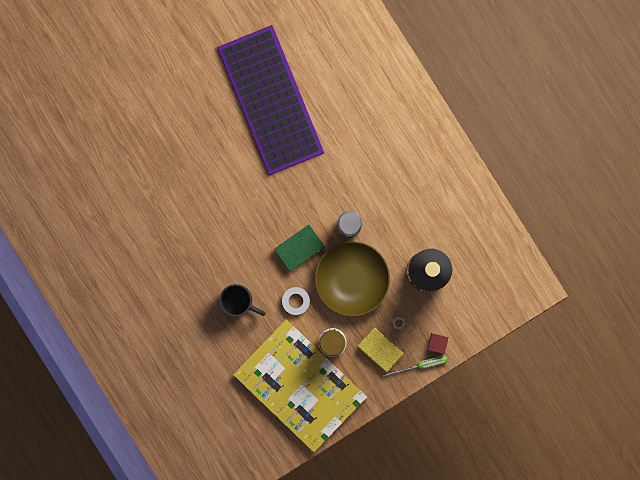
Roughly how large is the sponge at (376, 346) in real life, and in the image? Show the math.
Real size: about 8.2 cm
Edges: (366, 337), (394, 362)
Apparent size = sqrt((394 - 366)^2 + (362 - 337)^2) = 38 px
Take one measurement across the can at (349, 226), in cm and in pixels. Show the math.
Real size: about 5.5 cm
Edges: (349, 211), (349, 237)
Apparent size = 237 - 211 = 26 px
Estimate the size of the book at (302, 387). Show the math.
Real size: about 23.9 cm
Edges: (260, 347), (340, 424)
Apparent size = sqrt((340 - 260)^2 + (424 - 347)^2) = 111 px
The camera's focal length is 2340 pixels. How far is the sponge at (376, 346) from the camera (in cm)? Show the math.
Distance from the camera = focal length * real size / apparent size = 2340 * 8.2 / 38 = 504.9 cm
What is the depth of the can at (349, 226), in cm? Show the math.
Distance from the camera = focal length * real size / apparent size = 2340 * 5.5 / 26 = 495.0 cm
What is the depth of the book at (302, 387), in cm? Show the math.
Distance from the camera = focal length * real size / apparent size = 2340 * 23.9 / 111 = 503.8 cm
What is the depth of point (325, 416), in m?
5.04
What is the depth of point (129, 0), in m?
5.09
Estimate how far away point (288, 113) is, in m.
5.07
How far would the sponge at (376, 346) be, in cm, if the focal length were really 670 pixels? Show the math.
Distance from the camera = focal length * real size / apparent size = 670 * 8.2 / 38 = 144.6 cm
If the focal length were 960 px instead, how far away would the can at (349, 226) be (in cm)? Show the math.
Distance from the camera = focal length * real size / apparent size = 960 * 5.5 / 26 = 203.1 cm
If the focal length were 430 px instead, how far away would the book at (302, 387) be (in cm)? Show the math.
Distance from the camera = focal length * real size / apparent size = 430 * 23.9 / 111 = 92.6 cm
